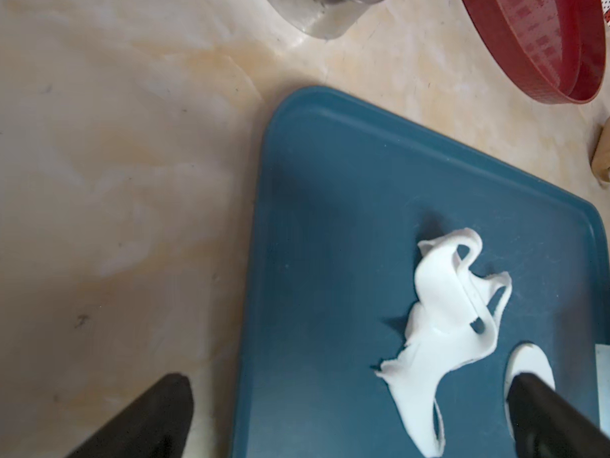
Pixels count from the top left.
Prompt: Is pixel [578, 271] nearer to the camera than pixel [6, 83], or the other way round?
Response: Pixel [6, 83].

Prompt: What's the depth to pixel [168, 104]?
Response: 136 mm.

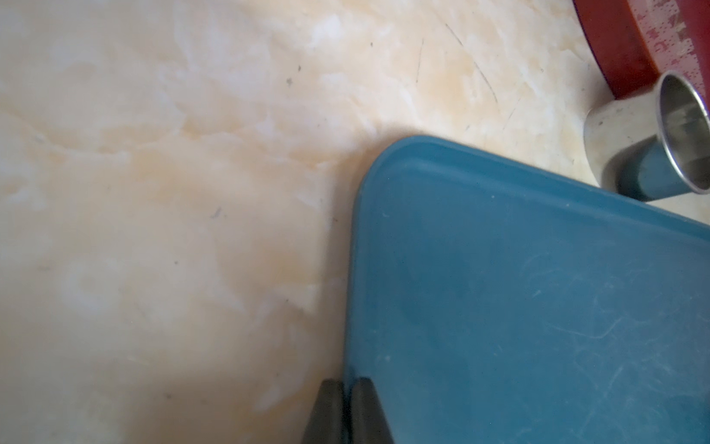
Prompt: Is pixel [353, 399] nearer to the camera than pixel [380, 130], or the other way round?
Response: Pixel [353, 399].

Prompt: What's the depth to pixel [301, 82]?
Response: 114 mm.

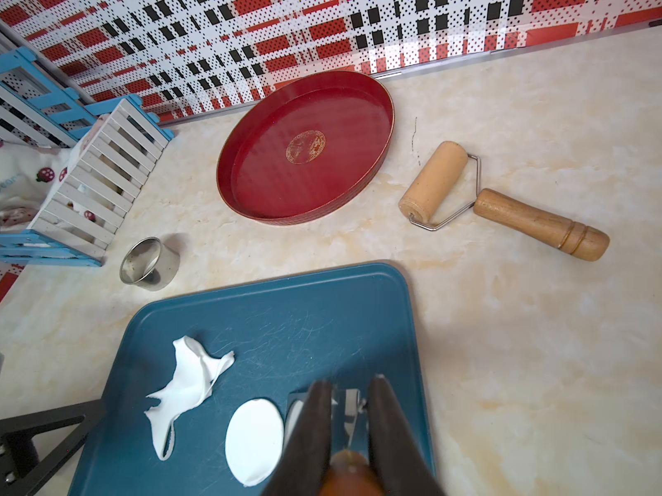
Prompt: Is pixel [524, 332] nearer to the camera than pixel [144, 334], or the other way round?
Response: Pixel [524, 332].

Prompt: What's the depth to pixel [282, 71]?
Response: 578 mm.

